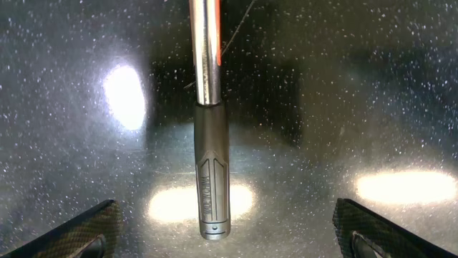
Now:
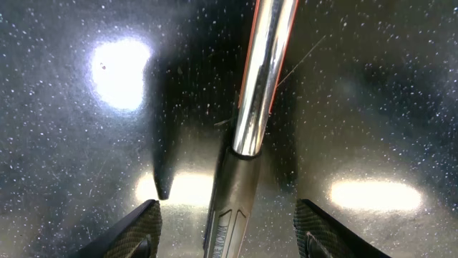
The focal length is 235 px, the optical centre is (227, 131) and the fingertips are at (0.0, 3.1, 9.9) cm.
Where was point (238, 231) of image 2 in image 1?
[220, 183]
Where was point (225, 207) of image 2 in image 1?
[203, 158]
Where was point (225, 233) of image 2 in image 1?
[209, 184]
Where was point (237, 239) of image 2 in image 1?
[222, 189]
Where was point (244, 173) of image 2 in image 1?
[210, 120]
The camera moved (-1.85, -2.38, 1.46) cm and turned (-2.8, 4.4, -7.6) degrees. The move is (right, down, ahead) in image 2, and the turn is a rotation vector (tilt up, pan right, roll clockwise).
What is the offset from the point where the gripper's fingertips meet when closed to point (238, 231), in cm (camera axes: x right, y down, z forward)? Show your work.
Same point in image 1: (220, 183)
Lens distortion: small
With the camera's turn undone = (220, 183) rotated by (2.8, -4.4, 7.6) degrees = (196, 169)
Disparity in y = 169 - 231 = -62 px
Pixels from centre = 169 - 131 = 38 px
Depth = (focal length * move down - pixels from centre * move ahead) / disparity = (235 * (-2.38) - 38 * 1.46) / (-62) = (-559.3 - 55.48) / (-62) = -614.78 / (-62) = 9.9 cm
Right of the camera = (x - centre x) * depth / focal length = (238 - 227) * 9.9 / 235 = 0.5 cm
Down from the camera = (y - centre y) * depth / focal length = (231 - 131) * 9.9 / 235 = 4.2 cm
Offset = (right, down, depth) - fingertips = (0.5, 4.2, 9.9) - (0.0, 3.1, 9.9) = (0.5, 1.1, 0.0) cm
Is that point where the fingertips would close? maybe
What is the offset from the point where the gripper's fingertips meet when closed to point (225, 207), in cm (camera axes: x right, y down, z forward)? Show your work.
Same point in image 1: (203, 158)
Lens distortion: small
With the camera's turn undone = (203, 158) rotated by (2.8, -4.4, 7.6) degrees = (182, 142)
Disparity in y = 142 - 207 = -65 px
Pixels from centre = 142 - 131 = 11 px
Depth = (focal length * move down - pixels from centre * move ahead) / disparity = (235 * (-2.38) - 11 * 1.46) / (-65) = (-559.3 - 16.06) / (-65) = -575.36 / (-65) = 8.9 cm
Right of the camera = (x - centre x) * depth / focal length = (225 - 227) * 8.9 / 235 = -0.1 cm
Down from the camera = (y - centre y) * depth / focal length = (207 - 131) * 8.9 / 235 = 2.9 cm
Offset = (right, down, depth) - fingertips = (-0.1, 2.9, 8.9) - (0.0, 3.1, 9.9) = (-0.1, -0.2, -1.0) cm
Is that point where the fingertips would close? yes
